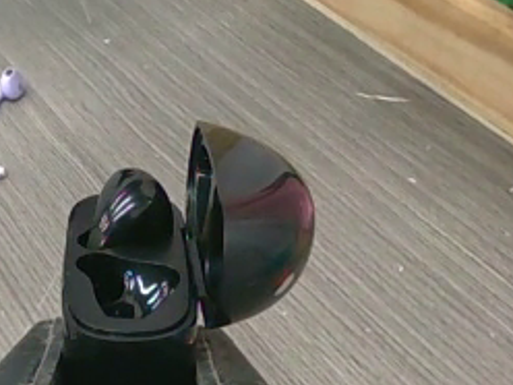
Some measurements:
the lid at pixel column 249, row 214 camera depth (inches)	5
